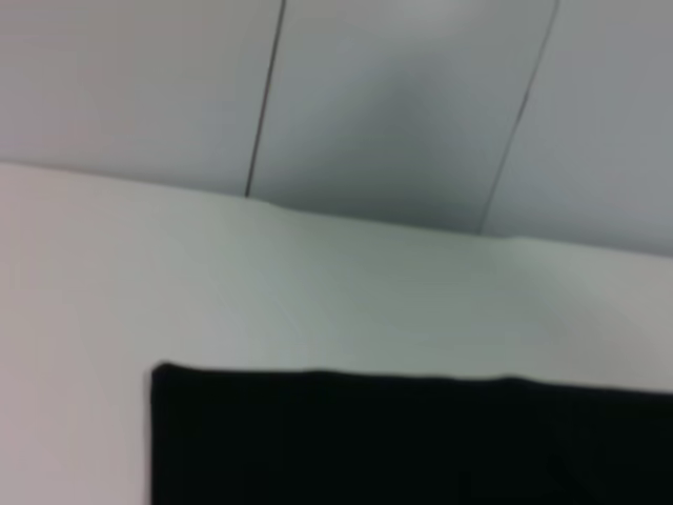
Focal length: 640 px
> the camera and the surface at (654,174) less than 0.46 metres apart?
No.
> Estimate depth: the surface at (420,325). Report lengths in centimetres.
Approximately 58.1 centimetres.
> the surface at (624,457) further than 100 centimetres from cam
No.
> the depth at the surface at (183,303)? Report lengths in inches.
Approximately 20.7 inches.
